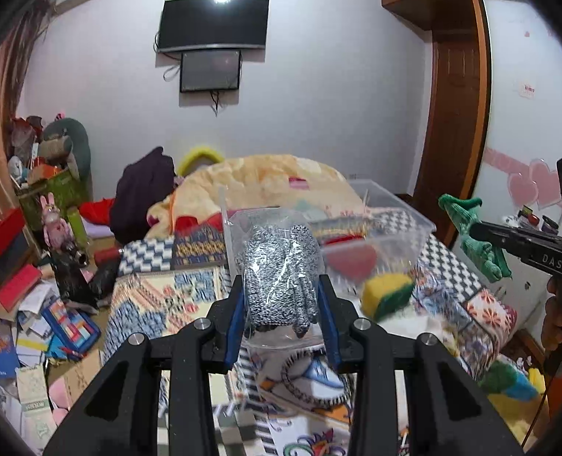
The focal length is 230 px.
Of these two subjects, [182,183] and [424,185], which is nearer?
[182,183]

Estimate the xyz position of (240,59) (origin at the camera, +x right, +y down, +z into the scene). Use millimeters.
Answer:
(-273, -1104, 1166)

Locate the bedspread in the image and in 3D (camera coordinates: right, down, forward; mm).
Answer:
(162, 299), at (-138, 84, 226)

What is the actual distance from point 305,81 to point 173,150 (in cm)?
109.3

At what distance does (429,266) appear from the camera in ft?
0.958

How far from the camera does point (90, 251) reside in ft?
2.023

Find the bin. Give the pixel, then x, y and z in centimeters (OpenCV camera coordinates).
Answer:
(400, 222), at (18.0, -0.7, 30.6)

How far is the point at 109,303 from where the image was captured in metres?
0.472

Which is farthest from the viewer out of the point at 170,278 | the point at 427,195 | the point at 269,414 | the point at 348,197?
the point at 427,195

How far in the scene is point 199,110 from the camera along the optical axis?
1325 mm

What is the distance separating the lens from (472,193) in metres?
1.045

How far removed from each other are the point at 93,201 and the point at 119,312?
68.59 inches

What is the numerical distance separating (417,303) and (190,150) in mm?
1595

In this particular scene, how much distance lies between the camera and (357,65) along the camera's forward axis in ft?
4.717

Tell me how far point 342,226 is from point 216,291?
23.2cm

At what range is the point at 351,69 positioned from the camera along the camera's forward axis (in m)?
1.446

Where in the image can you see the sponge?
[386,292]

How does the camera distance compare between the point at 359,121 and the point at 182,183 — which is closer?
the point at 182,183

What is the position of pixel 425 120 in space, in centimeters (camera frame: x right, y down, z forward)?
(153.8, -113.7, 183.3)

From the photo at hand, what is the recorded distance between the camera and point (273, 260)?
0.382 feet
